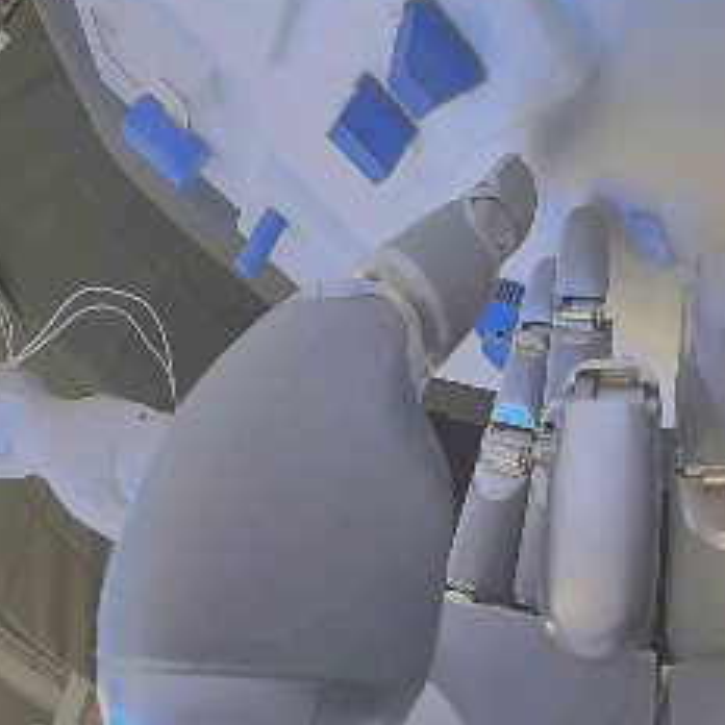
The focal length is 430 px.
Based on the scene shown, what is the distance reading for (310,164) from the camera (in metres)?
0.199

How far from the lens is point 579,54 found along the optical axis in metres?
0.076

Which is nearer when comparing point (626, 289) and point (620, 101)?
point (620, 101)

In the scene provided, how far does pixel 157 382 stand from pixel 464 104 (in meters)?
1.279

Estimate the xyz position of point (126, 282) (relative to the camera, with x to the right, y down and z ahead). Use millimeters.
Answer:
(-740, -193, 1218)

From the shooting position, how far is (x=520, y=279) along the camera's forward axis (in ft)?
0.533

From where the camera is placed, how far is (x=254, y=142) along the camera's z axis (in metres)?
0.224

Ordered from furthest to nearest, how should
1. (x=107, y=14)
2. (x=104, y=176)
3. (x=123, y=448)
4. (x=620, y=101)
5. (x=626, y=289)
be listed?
(x=104, y=176)
(x=123, y=448)
(x=107, y=14)
(x=626, y=289)
(x=620, y=101)

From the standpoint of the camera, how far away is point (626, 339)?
0.474 feet

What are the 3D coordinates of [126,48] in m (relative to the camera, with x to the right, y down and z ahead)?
(-0.126, -0.127, 0.181)

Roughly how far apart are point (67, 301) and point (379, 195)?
1334mm

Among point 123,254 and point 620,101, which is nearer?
point 620,101

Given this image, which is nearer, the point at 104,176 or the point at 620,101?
the point at 620,101

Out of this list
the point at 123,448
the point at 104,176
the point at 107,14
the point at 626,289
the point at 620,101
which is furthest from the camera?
the point at 104,176

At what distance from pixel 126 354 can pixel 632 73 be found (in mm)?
1403

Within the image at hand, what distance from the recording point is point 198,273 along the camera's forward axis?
4.237 feet

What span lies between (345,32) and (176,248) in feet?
4.343

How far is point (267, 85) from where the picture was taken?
167 millimetres

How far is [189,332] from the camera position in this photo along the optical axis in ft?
4.159

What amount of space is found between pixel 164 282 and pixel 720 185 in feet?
4.558

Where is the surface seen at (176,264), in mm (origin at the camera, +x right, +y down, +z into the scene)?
(-593, -244, 1273)

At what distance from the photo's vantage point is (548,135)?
0.336 ft

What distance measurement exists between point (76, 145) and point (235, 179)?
1.342 metres
